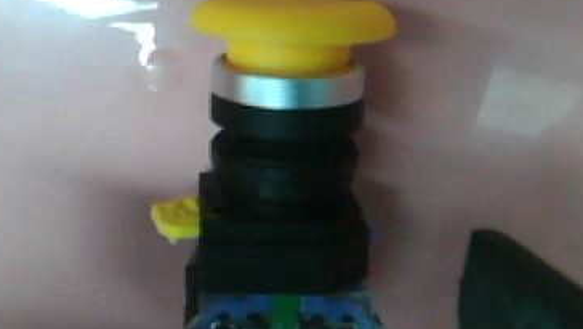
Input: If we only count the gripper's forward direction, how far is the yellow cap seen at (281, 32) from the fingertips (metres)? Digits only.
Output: 0.031
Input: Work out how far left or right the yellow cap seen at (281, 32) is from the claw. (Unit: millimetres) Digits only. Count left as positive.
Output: -10
